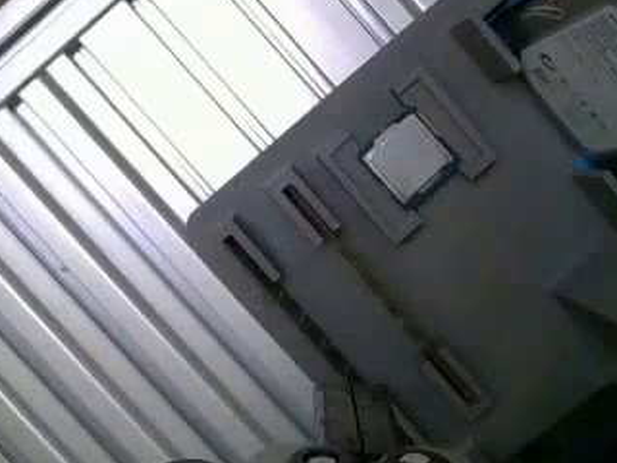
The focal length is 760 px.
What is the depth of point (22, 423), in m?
0.380
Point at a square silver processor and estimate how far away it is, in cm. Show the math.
Location: (407, 157)
Edges: (384, 132), (433, 185)
Span in the image = √((433 − 384)² + (185 − 132)²) = 72 px
Actual span ≈ 3.4 cm
Depth = focal length × actual span ÷ span in the image = 760 × 3.4 ÷ 72 = 35.9 cm
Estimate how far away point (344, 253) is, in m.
0.367
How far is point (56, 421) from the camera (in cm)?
38.0
